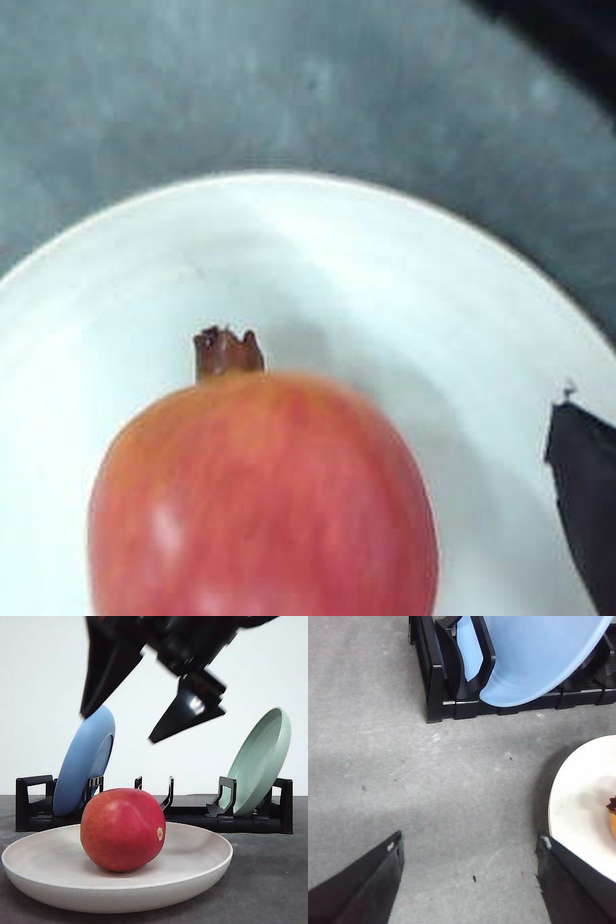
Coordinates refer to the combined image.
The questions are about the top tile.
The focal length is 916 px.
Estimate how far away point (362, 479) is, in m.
0.178
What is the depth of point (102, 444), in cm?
25.6
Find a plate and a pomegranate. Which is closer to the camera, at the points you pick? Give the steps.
Plate: at (56, 321), depth ≈ 25.7 cm
Pomegranate: at (260, 548), depth ≈ 16.7 cm
Depths: 16.7 < 25.7
Closer: pomegranate
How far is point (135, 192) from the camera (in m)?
0.282
